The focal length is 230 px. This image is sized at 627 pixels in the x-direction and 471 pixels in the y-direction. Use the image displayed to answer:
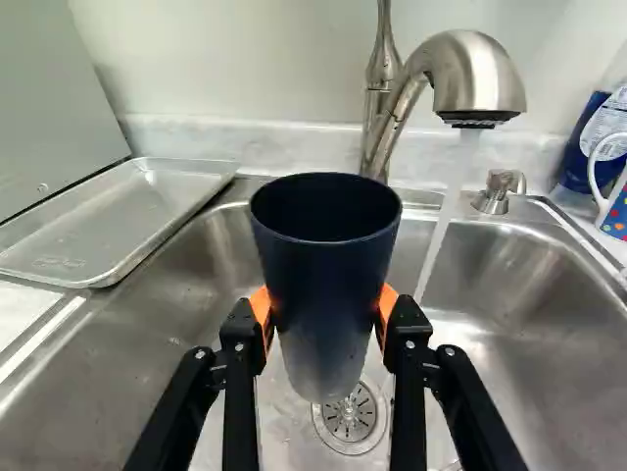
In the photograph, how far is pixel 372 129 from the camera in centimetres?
30.6

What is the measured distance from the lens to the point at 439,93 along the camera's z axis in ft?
0.474

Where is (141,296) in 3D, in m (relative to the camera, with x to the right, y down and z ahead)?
(-0.189, 0.053, 0.238)

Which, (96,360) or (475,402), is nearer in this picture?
(475,402)

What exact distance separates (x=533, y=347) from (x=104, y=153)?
0.709 m

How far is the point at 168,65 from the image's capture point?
0.394m

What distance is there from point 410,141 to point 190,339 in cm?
45.5

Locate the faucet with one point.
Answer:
(477, 78)

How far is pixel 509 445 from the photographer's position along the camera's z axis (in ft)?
0.253

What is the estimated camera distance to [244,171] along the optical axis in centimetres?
45.7

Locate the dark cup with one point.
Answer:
(325, 280)

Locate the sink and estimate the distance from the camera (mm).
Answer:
(554,270), 287 mm

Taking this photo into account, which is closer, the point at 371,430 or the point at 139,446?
the point at 139,446

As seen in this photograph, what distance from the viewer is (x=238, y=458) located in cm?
7.6

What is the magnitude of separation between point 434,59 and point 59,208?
1.572 ft

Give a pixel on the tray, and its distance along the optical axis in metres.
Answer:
(113,221), 0.300 metres

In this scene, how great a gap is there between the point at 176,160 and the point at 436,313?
54.7 cm

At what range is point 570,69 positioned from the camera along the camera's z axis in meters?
0.320

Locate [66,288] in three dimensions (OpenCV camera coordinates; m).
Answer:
(-0.256, 0.043, 0.222)

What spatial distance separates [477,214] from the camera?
336mm
